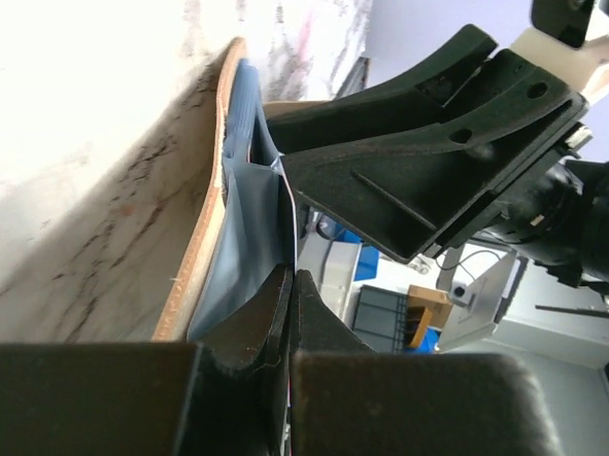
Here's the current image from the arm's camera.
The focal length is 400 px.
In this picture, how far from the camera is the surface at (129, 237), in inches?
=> Roughly 5.0 inches.
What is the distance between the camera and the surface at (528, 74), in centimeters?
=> About 16.4 centimeters.
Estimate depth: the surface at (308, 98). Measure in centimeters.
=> Depth: 34.2 centimeters.
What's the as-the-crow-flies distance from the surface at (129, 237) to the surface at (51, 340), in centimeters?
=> About 3.7 centimeters, straight-line.
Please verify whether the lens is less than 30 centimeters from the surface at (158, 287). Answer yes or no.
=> yes
